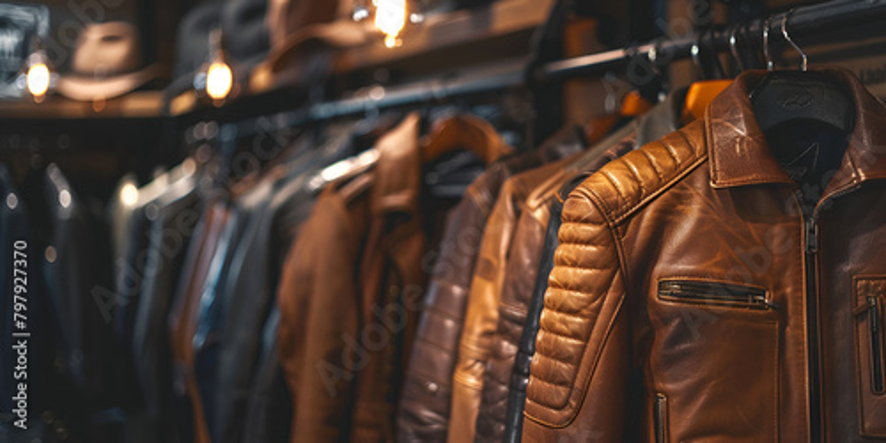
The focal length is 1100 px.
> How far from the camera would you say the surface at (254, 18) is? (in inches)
It's about 109.0 inches away.
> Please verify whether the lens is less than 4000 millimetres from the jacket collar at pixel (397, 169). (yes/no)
yes
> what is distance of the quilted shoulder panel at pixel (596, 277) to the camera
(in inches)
Roughly 47.9 inches.
